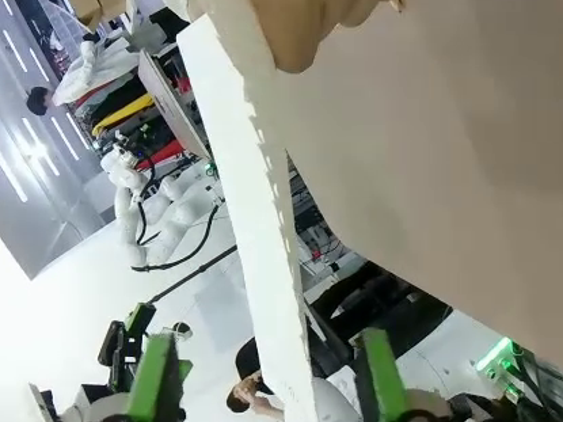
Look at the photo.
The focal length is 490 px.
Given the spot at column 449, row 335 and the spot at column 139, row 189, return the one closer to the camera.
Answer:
the spot at column 449, row 335
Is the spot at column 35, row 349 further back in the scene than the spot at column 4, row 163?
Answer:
nope
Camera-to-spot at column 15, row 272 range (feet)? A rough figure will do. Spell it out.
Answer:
eleven feet
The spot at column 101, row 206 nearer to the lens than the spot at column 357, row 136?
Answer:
nope
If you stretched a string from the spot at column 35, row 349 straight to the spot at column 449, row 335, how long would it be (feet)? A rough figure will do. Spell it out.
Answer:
eleven feet
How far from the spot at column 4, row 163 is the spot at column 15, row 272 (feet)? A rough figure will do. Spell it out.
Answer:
four feet
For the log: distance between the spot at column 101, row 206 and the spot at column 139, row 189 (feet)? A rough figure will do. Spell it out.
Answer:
ten feet
